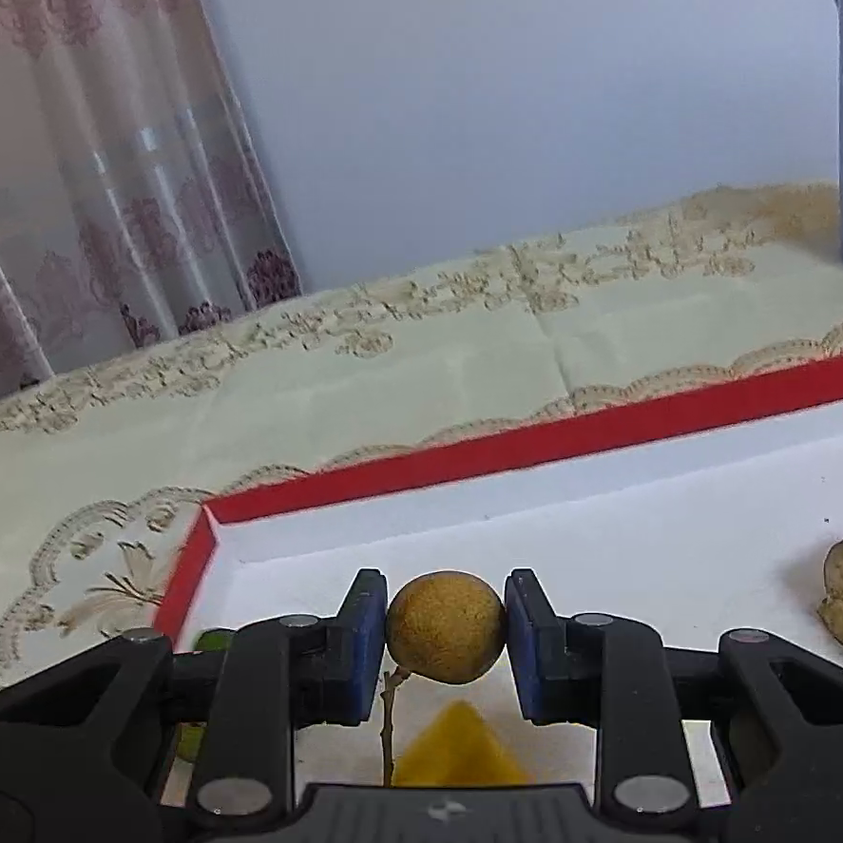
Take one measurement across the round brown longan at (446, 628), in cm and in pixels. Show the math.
True span ≈ 2.2 cm
Opposite edges: (446, 570), (446, 684)
Span in the image = 684 - 570 = 114 px
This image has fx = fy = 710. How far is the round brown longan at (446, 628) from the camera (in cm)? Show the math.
Distance = focal length * true span / span in the image = 710 * 2.2 / 114 = 13.7 cm
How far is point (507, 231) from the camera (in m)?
1.128
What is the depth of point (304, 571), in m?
0.273
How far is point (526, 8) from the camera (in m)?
0.908
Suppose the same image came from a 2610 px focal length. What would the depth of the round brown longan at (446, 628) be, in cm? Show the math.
Distance = focal length * true span / span in the image = 2610 * 2.2 / 114 = 50.4 cm
